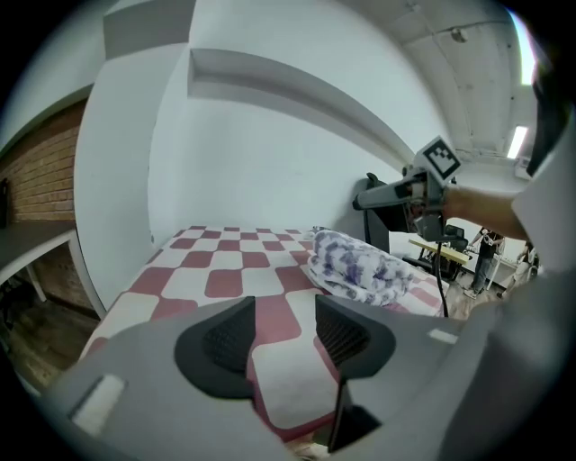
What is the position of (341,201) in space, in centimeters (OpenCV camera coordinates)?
(33.9, -18.8, 81.0)

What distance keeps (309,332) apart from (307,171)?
68.7 cm

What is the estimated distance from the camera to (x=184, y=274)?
22.2 cm

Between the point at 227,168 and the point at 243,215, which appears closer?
the point at 227,168

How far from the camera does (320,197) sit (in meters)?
0.746

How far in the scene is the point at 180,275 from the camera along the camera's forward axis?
0.215 meters

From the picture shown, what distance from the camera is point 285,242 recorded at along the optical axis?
483 millimetres

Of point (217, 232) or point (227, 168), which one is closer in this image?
point (217, 232)

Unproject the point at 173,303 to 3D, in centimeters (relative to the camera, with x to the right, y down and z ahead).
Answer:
(-16.9, 10.8, 15.0)

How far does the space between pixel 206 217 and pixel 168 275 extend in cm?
40.3

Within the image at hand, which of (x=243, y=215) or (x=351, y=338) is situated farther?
(x=243, y=215)

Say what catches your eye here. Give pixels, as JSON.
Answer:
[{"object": "towel", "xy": [360, 266]}]

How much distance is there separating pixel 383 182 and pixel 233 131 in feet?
3.382

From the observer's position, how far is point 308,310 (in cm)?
19.5

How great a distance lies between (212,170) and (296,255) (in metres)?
0.493

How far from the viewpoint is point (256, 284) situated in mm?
240

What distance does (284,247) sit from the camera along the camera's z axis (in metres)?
0.440

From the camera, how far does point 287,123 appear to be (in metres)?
0.558
